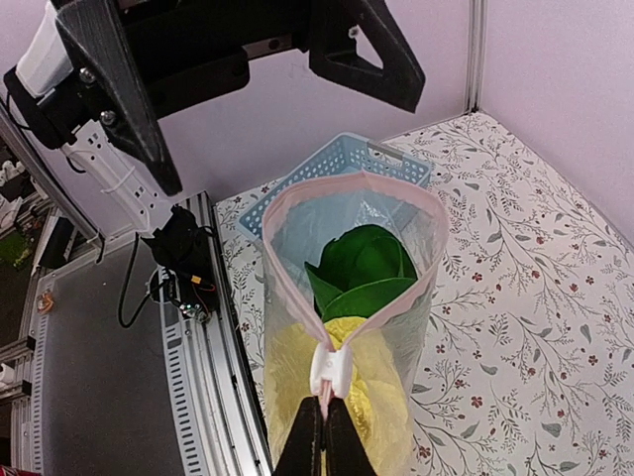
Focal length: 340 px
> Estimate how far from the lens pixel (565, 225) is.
51.4 cm
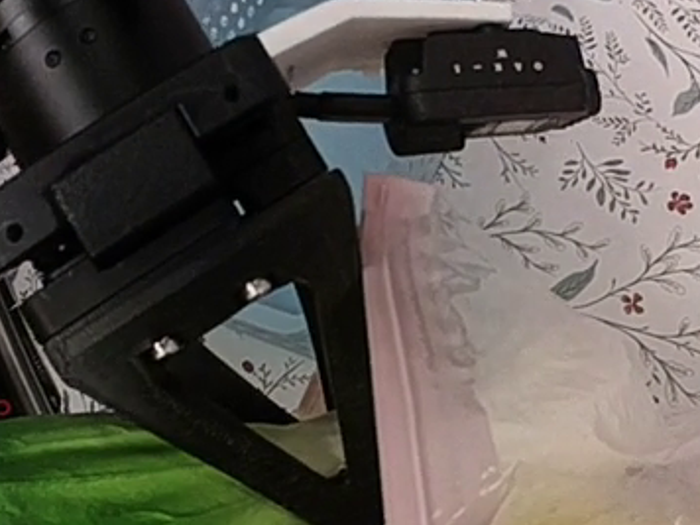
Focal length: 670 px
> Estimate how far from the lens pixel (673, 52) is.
44.4 cm
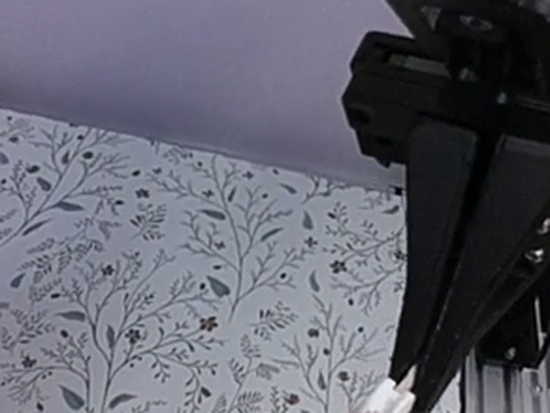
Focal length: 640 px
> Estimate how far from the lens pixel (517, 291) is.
19.6 cm
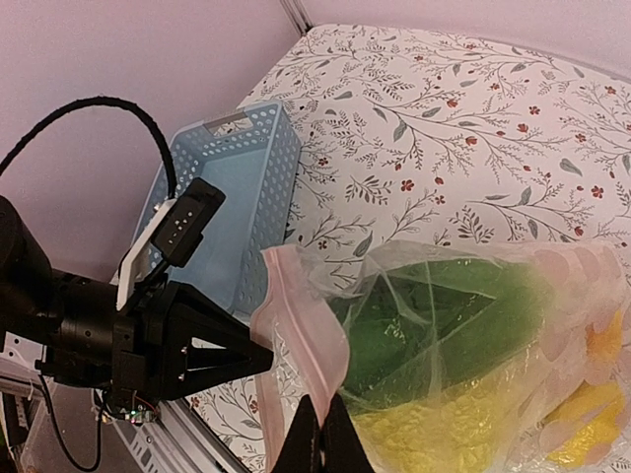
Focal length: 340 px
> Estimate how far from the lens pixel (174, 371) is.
19.2 cm
